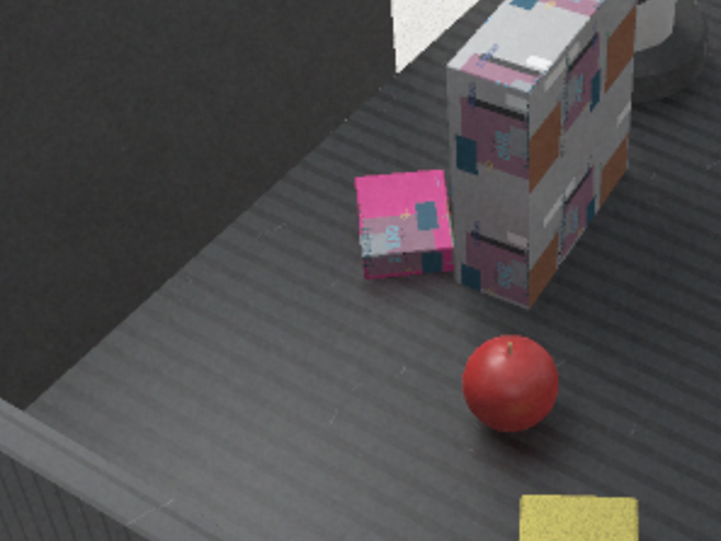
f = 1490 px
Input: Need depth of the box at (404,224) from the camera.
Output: Approximately 1.10 m
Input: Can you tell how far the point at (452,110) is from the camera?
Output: Approximately 0.97 m
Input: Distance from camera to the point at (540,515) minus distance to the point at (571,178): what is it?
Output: Approximately -0.14 m
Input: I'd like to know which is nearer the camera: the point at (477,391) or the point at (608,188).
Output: The point at (477,391)
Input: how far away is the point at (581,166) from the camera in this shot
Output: Approximately 1.05 m
